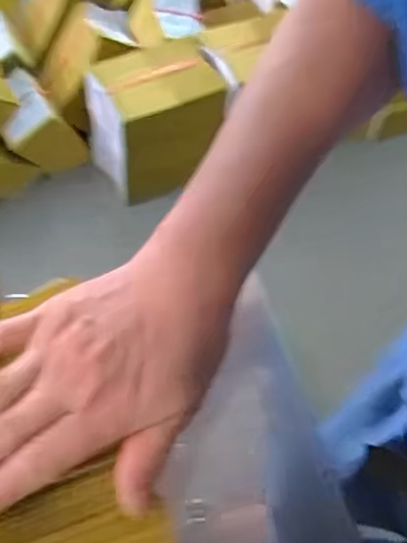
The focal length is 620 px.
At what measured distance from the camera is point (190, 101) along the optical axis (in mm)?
1218

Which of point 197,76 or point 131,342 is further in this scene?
point 197,76

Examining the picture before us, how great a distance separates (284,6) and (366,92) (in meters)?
1.143

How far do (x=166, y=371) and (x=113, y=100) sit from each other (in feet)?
3.169

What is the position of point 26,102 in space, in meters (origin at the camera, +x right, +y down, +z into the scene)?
(-0.371, -0.354, 1.266)

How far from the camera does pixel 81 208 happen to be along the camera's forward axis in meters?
1.413

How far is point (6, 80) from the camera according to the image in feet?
4.180

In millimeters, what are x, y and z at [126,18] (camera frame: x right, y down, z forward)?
(-179, -586, 1402)

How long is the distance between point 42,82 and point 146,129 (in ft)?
0.900

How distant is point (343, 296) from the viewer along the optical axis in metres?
0.830

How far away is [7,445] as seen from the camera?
0.976ft

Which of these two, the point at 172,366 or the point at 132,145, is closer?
the point at 172,366

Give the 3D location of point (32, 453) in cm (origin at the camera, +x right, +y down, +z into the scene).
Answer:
(-8.2, 8.7, 29.6)

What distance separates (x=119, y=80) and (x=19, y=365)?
0.995m

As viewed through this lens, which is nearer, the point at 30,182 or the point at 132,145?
the point at 132,145

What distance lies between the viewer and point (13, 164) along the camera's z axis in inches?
52.08

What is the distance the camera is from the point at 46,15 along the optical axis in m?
1.341

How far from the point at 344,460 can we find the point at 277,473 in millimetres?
76

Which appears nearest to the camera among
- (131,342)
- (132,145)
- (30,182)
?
(131,342)

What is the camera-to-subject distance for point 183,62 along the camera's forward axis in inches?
49.02

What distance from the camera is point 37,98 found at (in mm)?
1283

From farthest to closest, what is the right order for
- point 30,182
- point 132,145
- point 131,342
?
point 30,182 → point 132,145 → point 131,342

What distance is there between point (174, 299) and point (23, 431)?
0.097 m
